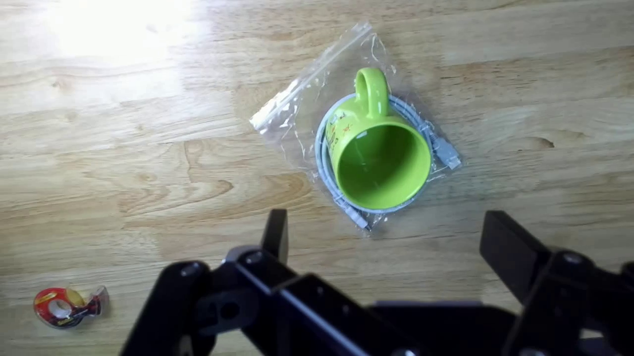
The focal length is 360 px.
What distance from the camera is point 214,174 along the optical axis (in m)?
0.431

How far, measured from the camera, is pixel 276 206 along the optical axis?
0.442 meters

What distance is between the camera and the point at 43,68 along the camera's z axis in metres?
0.397

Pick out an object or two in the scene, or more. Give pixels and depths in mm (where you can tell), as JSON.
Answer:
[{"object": "clear zip bag", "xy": [302, 118]}, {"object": "wooden worktop", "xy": [124, 222], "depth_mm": 452}, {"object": "pale grey cable", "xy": [321, 153]}]

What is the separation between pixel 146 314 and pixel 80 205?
43.5 centimetres

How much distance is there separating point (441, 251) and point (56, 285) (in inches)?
19.95

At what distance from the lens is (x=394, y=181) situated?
36.6 centimetres

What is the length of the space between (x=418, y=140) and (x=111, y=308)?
0.458 metres

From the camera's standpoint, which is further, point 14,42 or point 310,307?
point 14,42

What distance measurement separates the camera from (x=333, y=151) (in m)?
0.332

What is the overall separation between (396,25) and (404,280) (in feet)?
1.009

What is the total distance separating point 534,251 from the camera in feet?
0.410

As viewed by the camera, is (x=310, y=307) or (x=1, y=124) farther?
(x=1, y=124)

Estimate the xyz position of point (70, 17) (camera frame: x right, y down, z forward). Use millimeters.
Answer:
(-260, -170, 381)

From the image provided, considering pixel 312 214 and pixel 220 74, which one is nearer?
pixel 220 74

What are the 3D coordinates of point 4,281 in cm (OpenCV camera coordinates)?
(-41.8, 13.5, 48.4)

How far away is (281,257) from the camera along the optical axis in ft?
0.433

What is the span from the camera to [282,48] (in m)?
0.385
